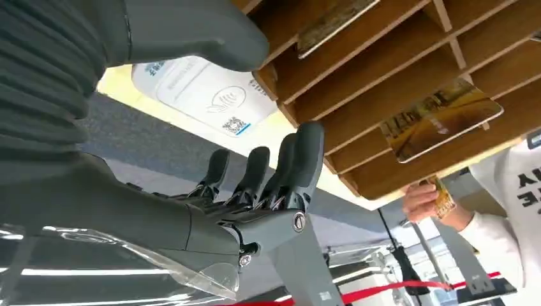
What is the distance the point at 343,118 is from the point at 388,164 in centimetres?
5.9

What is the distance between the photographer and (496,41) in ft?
0.488

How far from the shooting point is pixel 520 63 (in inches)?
6.37

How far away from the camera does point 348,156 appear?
0.210m

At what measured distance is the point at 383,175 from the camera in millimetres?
220

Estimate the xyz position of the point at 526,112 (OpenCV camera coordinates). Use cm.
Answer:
(16.2, -2.7, 17.3)

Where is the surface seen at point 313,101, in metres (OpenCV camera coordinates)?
(0.029, -0.036, 0.186)

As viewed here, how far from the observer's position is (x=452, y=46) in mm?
145

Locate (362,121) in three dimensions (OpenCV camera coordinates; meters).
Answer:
(0.062, -0.023, 0.186)

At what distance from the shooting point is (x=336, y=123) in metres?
0.200

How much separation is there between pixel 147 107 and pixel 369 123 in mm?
194

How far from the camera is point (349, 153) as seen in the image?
210 millimetres

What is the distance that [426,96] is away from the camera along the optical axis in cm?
16.2

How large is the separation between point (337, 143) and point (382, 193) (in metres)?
0.062

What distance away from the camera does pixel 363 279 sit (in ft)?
13.202
